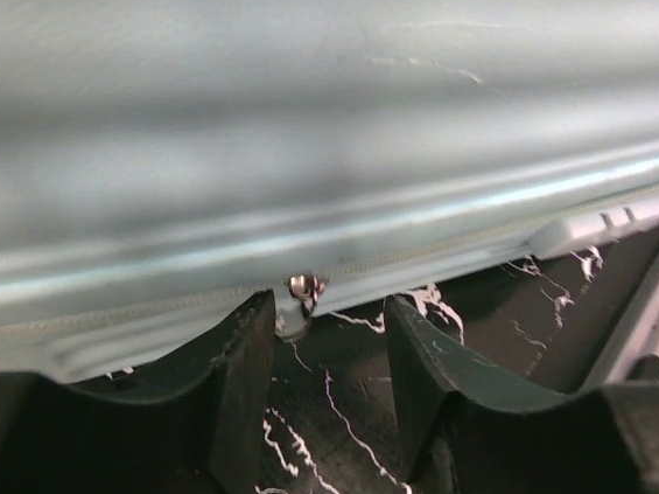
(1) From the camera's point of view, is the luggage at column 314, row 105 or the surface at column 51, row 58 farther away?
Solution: The luggage at column 314, row 105.
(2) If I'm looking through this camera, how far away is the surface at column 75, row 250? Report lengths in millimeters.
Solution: About 88 millimeters.
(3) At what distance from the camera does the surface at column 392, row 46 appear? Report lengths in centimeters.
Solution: About 8 centimeters.
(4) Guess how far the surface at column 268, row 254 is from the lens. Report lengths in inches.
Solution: About 4 inches.
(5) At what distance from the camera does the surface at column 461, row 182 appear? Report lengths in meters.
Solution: About 0.13 meters.
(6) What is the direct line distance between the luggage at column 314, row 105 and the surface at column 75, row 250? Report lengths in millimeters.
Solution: About 54 millimeters.
